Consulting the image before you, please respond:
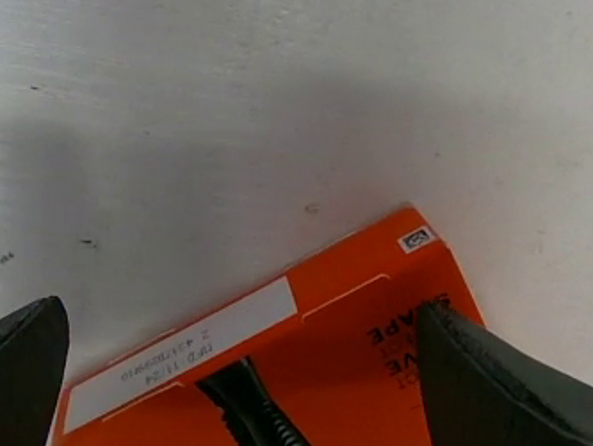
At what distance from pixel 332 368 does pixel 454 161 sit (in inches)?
2.21

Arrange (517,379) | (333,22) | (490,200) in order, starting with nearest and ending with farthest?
1. (517,379)
2. (333,22)
3. (490,200)

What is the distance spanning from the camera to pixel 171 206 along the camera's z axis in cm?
15.9

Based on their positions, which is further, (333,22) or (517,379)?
(333,22)

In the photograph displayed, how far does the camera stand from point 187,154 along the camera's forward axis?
6.09 inches

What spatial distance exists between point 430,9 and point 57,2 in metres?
0.078

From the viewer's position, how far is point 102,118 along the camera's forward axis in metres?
0.148

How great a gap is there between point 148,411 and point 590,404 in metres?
0.096

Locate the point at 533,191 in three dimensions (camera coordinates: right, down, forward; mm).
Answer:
(58, -8, 174)

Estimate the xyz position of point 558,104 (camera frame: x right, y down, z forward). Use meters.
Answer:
(0.061, -0.028, 0.166)

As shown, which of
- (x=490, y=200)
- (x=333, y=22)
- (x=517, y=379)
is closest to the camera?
(x=517, y=379)

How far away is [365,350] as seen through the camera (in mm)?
156

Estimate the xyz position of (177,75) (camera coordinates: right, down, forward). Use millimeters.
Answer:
(-25, -31, 148)

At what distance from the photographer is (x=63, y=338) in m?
0.145

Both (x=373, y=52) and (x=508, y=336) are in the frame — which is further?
(x=508, y=336)

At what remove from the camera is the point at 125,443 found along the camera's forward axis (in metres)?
0.155

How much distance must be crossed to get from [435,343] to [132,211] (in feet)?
0.237

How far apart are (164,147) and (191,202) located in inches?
0.56

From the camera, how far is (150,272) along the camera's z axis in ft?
0.538

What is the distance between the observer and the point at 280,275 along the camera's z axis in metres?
0.170

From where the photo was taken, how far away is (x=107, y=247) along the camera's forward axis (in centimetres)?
16.0
